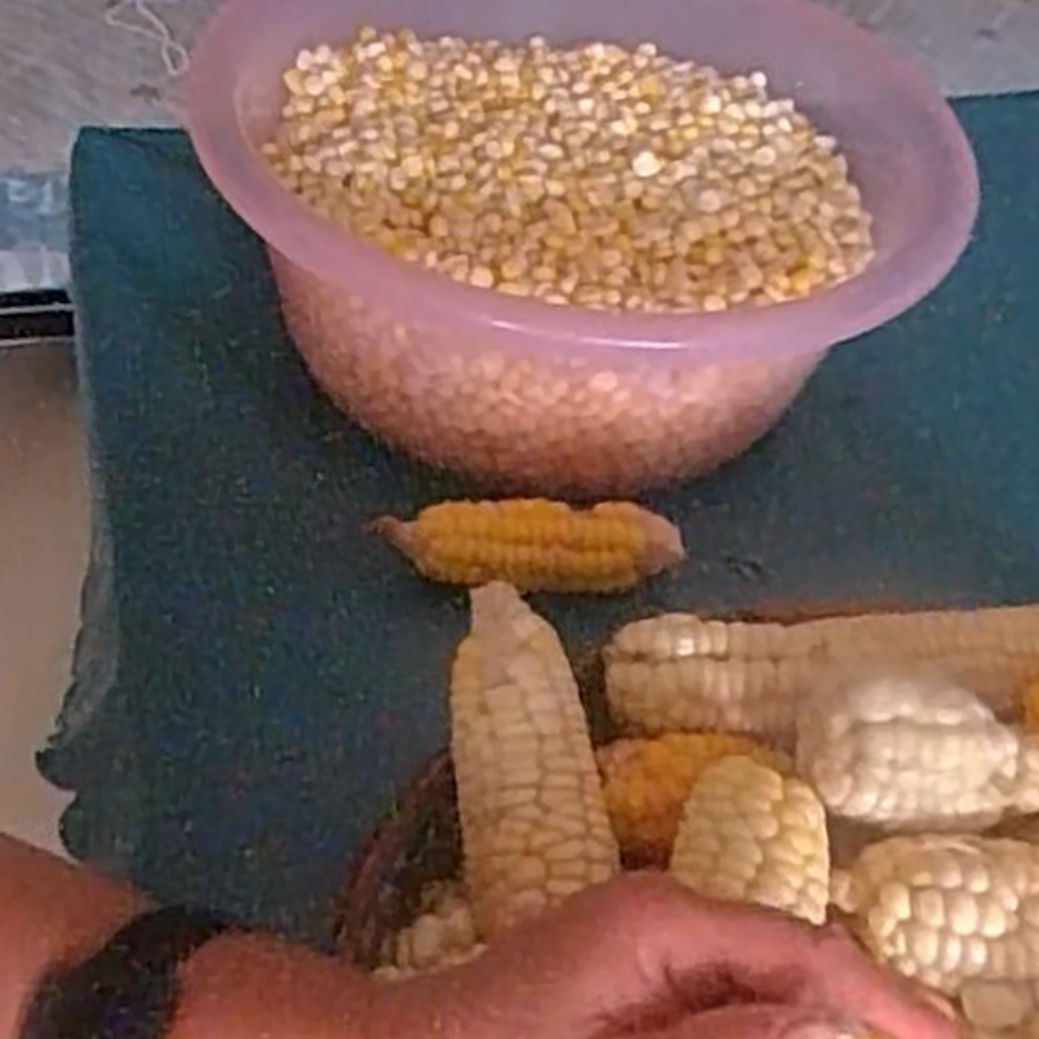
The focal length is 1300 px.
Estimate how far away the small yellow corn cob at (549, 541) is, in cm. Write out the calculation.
Endpoints: (385, 541), (685, 551)
Real size ≈ 12.1 cm
Size in pixels = sqrt((685 - 385)^2 + (551 - 541)^2) = 300 px
Depth = focal length * real size / size in pixels = 1300 * 12.1 / 300 = 52.4 cm
